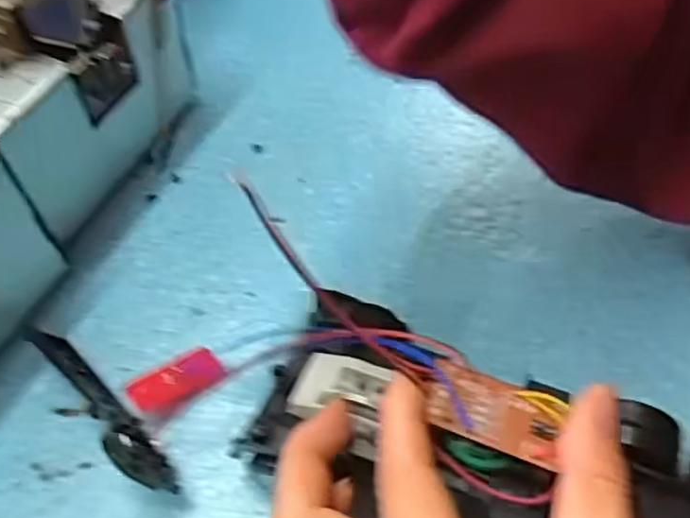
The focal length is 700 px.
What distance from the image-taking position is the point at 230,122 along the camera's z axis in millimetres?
382

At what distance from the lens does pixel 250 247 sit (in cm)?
33.1

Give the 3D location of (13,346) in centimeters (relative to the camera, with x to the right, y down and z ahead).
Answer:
(-14.2, 3.8, 30.0)

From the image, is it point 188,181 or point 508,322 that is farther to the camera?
point 188,181

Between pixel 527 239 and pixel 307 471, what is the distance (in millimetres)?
169

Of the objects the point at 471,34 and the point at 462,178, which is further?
the point at 462,178

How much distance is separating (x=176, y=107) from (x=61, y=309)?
0.437 ft

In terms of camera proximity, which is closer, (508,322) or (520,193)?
(508,322)

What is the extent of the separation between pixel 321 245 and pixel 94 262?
0.352ft

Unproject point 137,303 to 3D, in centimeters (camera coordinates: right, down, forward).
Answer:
(-9.4, 2.0, 31.6)

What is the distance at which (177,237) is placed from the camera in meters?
0.34

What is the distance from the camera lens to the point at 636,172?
275 millimetres

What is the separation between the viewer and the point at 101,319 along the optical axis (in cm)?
30.9

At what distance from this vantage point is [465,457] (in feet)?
0.74

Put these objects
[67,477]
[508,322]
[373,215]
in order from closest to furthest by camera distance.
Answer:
1. [67,477]
2. [508,322]
3. [373,215]

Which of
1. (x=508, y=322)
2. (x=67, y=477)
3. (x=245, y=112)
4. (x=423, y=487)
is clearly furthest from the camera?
(x=245, y=112)

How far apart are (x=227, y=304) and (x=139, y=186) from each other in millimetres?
88

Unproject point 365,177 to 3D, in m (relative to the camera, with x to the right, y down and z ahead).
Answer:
(0.010, -0.042, 0.357)

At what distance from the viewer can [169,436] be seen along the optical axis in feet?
0.91

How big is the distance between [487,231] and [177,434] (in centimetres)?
16.8

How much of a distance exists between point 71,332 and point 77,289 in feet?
0.07

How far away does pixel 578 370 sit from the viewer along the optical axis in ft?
0.95

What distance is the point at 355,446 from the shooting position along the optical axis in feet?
0.76
